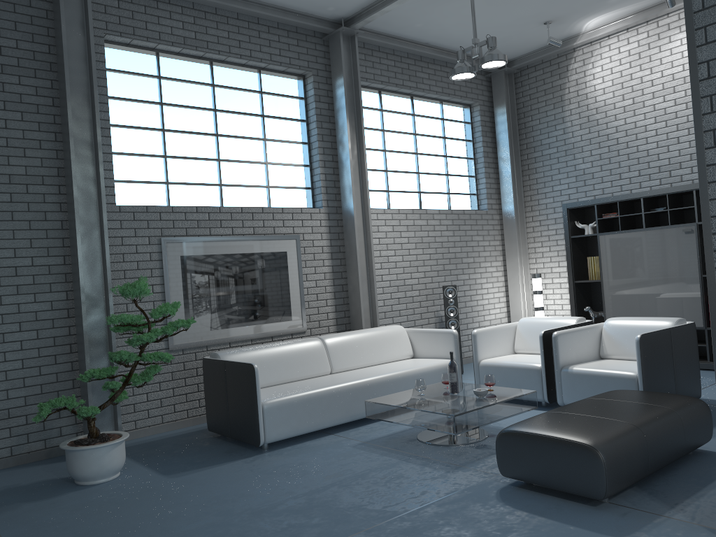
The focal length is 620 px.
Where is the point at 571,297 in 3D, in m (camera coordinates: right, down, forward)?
(2.57, 0.35, 7.47)

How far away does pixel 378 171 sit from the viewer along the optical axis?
7.53 m

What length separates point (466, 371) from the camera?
7429 mm

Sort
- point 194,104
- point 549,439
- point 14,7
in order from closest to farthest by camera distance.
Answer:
point 549,439
point 14,7
point 194,104

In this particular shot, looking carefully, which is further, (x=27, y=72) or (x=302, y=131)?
(x=302, y=131)

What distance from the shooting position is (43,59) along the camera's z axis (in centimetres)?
502

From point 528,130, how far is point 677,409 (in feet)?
18.5

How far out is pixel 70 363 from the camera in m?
5.02

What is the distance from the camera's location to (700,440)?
3668mm

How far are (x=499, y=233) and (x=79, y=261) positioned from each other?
5642mm

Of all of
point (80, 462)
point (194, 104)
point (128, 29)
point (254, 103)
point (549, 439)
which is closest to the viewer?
point (549, 439)

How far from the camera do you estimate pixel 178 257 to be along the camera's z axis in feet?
18.5

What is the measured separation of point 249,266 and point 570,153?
454 centimetres

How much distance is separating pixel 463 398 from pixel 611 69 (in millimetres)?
5127

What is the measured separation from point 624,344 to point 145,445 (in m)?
4.05

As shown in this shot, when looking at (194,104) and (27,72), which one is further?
(194,104)

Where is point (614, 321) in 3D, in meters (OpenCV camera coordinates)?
(2.22, 0.46, 5.35)

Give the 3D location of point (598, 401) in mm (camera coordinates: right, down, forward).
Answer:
(1500, 825, 3861)

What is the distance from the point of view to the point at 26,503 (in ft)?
12.6

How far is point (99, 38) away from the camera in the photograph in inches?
209

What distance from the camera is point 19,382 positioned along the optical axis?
15.7ft

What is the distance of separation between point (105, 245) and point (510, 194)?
5414 millimetres

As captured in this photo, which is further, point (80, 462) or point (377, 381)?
point (377, 381)
